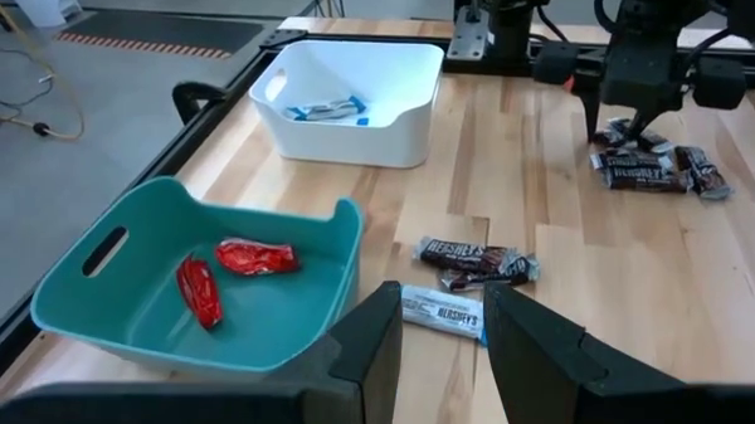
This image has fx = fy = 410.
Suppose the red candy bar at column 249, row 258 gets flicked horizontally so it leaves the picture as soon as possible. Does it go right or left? Left
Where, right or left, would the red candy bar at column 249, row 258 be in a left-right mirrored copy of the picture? Right
